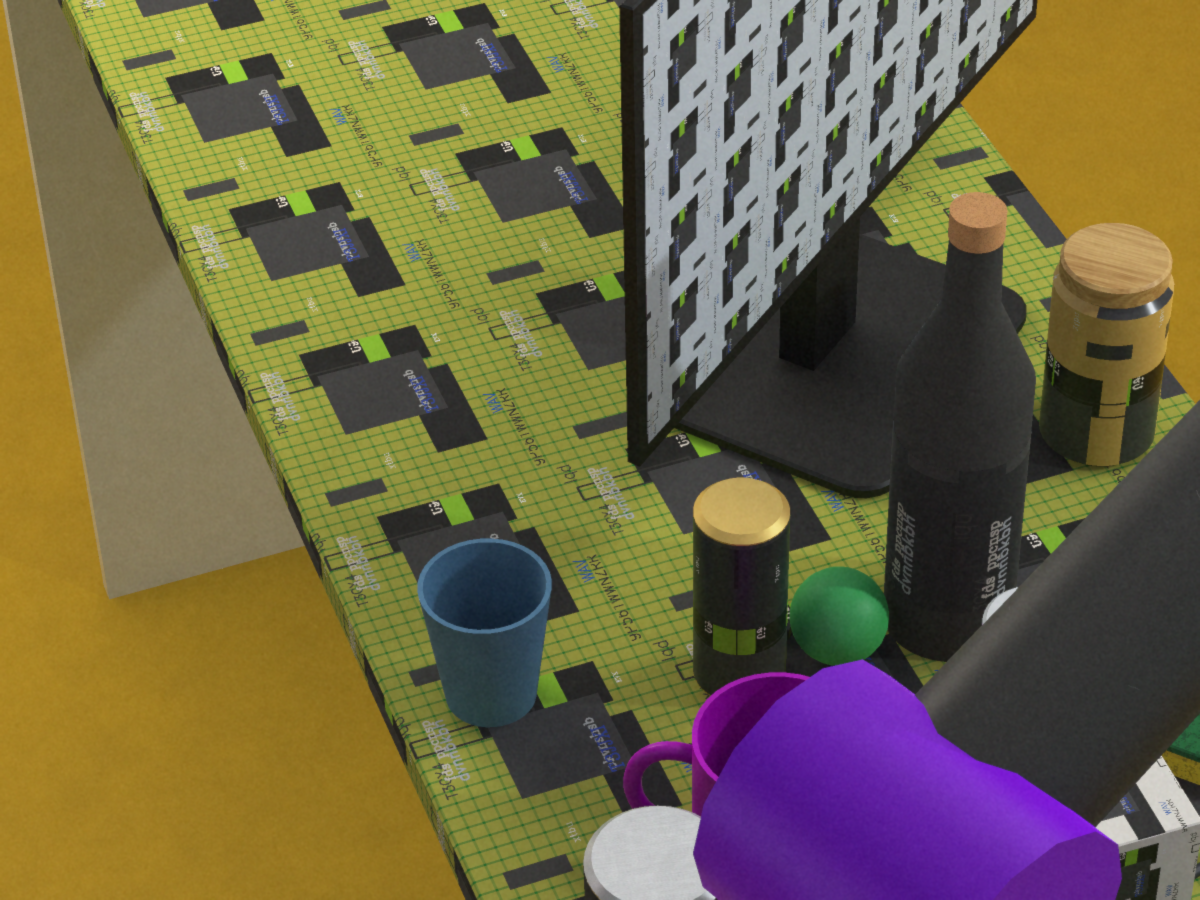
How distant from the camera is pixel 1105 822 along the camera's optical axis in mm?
1581

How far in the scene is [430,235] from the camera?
7.130ft

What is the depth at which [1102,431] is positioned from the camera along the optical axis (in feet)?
6.456

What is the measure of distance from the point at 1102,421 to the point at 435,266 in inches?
18.22

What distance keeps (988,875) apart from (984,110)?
2770mm

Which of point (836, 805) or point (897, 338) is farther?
point (897, 338)

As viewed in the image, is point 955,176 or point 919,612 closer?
point 919,612

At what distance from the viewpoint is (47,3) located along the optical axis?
8.762ft

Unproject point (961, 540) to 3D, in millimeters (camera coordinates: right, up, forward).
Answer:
(201, -50, 1811)

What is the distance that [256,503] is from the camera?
122.56 inches

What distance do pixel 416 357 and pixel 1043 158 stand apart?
5.430 ft

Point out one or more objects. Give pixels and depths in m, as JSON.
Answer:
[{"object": "monitor", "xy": [778, 214], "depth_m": 1.883}, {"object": "bottle", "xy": [959, 447], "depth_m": 1.764}]

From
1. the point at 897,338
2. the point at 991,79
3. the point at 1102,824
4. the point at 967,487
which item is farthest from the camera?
the point at 991,79

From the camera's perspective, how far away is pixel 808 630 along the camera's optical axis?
6.057ft

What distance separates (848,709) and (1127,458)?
1.010 metres

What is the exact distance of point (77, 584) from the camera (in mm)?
3139

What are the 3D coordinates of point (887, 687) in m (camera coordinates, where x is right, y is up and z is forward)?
(0.090, -0.075, 1.026)

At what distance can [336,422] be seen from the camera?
2.038m
